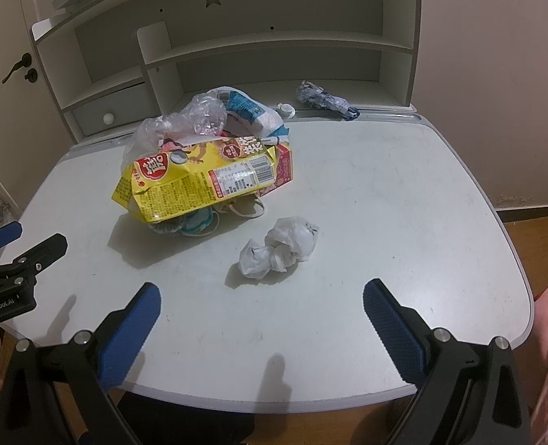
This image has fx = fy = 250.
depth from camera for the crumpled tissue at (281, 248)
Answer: approximately 19.0 cm
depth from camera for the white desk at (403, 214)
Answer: approximately 23.8 cm
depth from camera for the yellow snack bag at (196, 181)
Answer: approximately 19.8 cm
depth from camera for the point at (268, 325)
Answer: approximately 18.1 cm
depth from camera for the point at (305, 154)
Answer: approximately 31.2 cm
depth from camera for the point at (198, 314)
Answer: approximately 18.9 cm
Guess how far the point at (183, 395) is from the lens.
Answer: approximately 14.5 cm
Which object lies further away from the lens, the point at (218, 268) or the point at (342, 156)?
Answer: the point at (342, 156)
